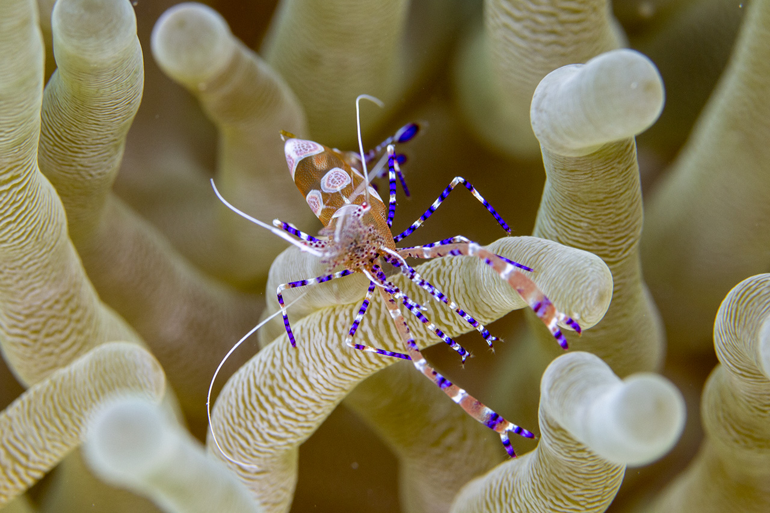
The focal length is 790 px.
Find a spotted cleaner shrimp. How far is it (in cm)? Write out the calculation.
Location: (376, 246)
Edges: (283, 138), (533, 433)
Size in the image = sqrt((533 - 283)^2 + (433 - 138)^2) = 387 px
True size ≈ 3.3 cm
Distance = focal length * true size / size in the image = 790 * 3.3 / 387 = 6.7 cm
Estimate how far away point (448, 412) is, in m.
0.063
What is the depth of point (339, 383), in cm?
5.3
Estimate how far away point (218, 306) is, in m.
0.071
